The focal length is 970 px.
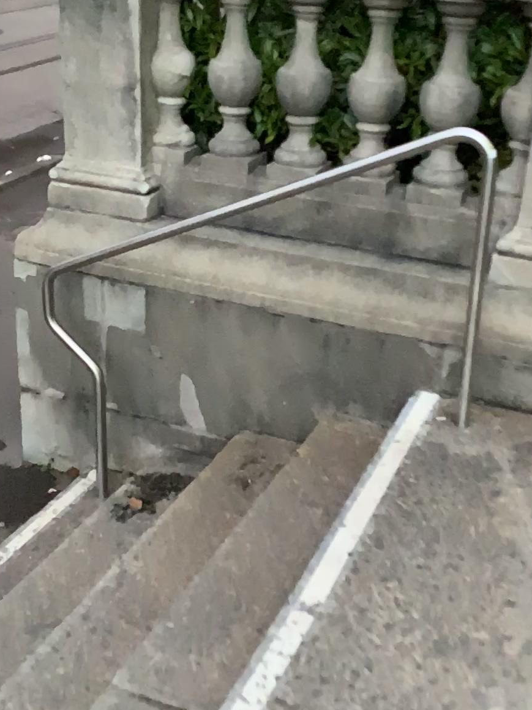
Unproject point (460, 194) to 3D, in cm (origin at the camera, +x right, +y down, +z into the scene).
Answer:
(66, -54, 324)

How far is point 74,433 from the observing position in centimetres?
391

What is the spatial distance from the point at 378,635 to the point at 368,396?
1279 mm

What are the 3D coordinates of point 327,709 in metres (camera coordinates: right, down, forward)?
(0.12, 0.69, 1.97)

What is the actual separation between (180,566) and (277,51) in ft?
5.93

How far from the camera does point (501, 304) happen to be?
10.2ft

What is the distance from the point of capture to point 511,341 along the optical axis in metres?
3.09

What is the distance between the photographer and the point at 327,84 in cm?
332

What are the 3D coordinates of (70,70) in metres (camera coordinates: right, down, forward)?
(-0.72, -1.05, 3.52)

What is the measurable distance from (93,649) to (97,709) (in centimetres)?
31

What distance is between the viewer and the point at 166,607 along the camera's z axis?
2561 mm

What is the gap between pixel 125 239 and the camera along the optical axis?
133 inches

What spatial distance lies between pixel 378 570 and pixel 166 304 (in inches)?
59.4

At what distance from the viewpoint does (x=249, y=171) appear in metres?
3.47

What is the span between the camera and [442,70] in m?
3.11

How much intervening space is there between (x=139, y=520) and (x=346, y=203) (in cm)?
127

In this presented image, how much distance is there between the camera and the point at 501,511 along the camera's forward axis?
102 inches

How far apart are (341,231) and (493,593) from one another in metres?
1.48
